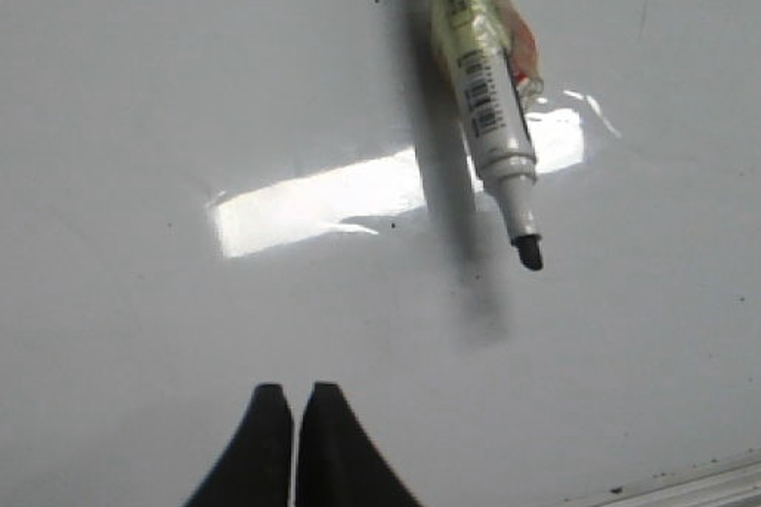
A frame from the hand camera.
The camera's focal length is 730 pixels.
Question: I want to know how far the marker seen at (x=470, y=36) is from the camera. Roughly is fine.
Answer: 8 inches

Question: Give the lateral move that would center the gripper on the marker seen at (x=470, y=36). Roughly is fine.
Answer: right 2 inches

